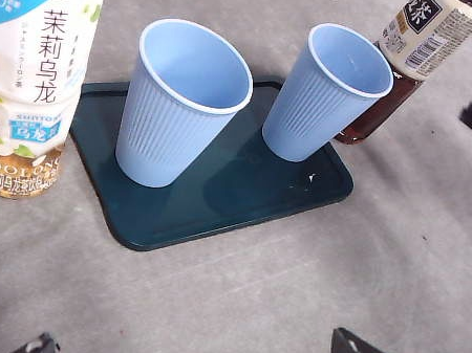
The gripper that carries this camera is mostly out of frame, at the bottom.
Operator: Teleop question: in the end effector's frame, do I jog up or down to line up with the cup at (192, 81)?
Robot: up
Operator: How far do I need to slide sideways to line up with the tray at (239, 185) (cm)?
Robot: right 4cm
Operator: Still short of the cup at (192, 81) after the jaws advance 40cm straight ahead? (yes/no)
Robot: no
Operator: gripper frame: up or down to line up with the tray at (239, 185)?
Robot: down
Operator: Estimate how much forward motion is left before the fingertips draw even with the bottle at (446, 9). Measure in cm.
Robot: approximately 33cm
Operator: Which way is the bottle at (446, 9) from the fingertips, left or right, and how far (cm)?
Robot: right 21cm
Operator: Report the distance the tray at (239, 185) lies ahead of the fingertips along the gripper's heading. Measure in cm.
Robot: approximately 32cm
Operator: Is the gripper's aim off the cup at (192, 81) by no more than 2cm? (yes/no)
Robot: no
